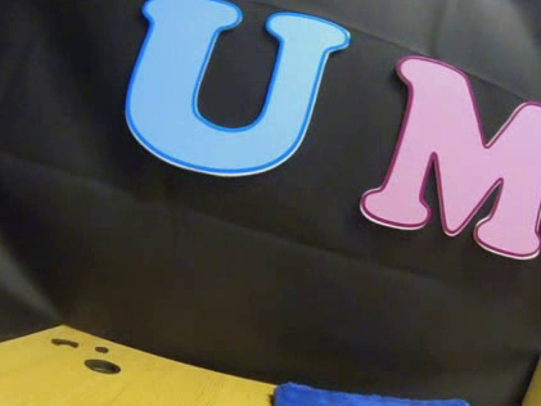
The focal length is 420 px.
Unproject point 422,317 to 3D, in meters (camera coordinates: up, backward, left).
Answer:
(-0.220, -0.651, -0.258)

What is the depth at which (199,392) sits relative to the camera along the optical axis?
0.562 m

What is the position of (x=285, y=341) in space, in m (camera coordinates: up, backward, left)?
(-0.261, -0.660, -0.024)

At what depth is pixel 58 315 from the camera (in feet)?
2.239

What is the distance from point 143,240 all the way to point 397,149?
449 millimetres

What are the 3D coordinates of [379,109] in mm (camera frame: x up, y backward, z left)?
(179, -666, -181)

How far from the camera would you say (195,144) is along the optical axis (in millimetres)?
651

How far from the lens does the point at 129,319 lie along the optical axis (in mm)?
673

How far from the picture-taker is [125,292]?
0.666 m

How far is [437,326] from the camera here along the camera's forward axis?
65.2cm

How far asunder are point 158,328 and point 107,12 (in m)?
0.654

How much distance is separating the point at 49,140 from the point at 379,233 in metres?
0.584

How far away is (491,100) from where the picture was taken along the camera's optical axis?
0.663 m

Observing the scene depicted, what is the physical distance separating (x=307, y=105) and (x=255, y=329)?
16.75 inches

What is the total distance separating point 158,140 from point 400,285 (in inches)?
18.77

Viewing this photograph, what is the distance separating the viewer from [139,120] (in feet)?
2.135

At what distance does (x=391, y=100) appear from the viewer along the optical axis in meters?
0.667

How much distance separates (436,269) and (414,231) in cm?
8.3
